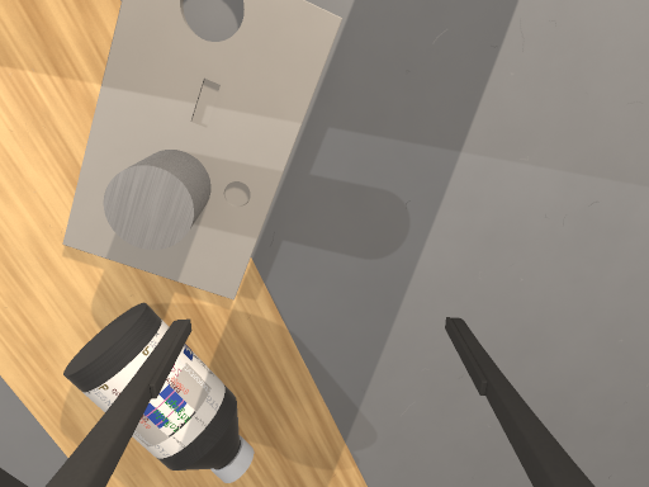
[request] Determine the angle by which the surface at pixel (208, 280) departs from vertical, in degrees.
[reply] 90
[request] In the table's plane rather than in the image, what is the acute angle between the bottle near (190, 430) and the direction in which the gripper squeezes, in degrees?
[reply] 56
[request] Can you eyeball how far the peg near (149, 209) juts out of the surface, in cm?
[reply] 5.5
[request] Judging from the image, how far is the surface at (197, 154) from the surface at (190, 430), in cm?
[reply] 17.5
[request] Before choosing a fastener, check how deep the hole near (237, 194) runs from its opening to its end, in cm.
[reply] 0.4
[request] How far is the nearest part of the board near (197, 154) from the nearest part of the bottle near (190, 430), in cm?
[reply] 2.0
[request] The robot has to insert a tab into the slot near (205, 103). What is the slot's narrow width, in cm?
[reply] 1.0
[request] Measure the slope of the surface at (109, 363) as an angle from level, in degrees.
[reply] 20
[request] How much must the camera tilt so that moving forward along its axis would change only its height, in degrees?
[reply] 20
